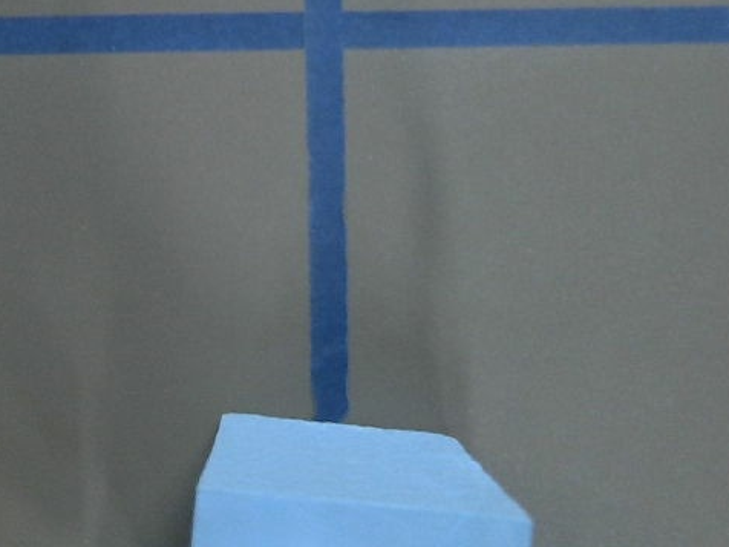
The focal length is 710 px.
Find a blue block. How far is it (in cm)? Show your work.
Position in the image: (308, 507)
Edge pixels: (196, 504), (516, 504)
Size in the image = 516 - 196 = 320 px
True size ≈ 5.9 cm
Distance from the camera = focal length * true size / size in the image = 710 * 5.9 / 320 = 13.1 cm
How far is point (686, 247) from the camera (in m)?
0.188
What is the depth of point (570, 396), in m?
0.186
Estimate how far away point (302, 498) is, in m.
0.125
